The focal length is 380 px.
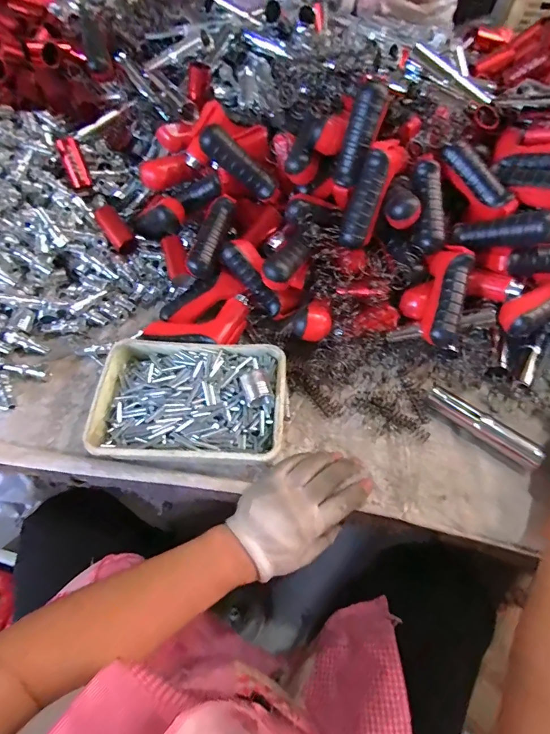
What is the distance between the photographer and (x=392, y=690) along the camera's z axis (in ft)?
1.332

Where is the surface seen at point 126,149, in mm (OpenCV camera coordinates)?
(-247, -362, 637)

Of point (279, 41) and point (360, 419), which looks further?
point (279, 41)

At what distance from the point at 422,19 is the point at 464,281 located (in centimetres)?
174.1

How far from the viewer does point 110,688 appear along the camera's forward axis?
251 mm

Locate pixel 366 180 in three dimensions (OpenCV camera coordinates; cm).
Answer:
(10.3, -21.0, 43.3)

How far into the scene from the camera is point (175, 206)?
1.611 feet

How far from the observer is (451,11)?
1607 mm

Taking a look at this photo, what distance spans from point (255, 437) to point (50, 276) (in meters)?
0.367

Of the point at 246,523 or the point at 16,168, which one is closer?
the point at 246,523

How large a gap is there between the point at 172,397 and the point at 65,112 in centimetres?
51.5

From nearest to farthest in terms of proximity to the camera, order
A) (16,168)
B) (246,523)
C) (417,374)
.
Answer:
(246,523) < (417,374) < (16,168)

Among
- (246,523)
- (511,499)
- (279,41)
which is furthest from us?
(279,41)

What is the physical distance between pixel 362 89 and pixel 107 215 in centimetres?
35.8

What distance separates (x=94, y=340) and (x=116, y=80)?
45.3 cm

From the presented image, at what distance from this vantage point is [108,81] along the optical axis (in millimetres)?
625

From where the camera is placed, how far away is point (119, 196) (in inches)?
23.44

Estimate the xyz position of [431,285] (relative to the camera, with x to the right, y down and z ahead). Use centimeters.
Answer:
(18.8, -9.7, 46.0)

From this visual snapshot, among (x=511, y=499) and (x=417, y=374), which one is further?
(x=417, y=374)

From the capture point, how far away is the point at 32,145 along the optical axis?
1.749 ft

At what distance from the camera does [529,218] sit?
41.2cm

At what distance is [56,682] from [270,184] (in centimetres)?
52.9

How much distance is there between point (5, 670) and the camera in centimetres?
27.9
